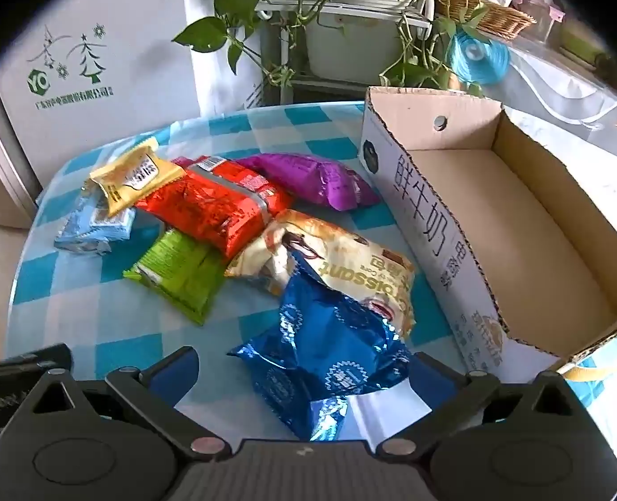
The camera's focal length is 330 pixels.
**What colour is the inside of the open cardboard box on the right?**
Light brown

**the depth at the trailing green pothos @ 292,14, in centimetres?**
Approximately 33.5 cm.

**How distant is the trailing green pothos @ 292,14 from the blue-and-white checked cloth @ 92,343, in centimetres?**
Approximately 41.1 cm.

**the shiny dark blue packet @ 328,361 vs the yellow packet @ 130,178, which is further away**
The yellow packet.

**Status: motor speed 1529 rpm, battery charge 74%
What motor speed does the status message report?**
The status message reports a motor speed of 1529 rpm.

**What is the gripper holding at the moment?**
Nothing; its jaws are open

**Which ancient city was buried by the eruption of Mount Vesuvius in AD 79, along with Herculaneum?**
Pompeii

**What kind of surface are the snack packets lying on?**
They are lying on a table covered with a checked cloth.

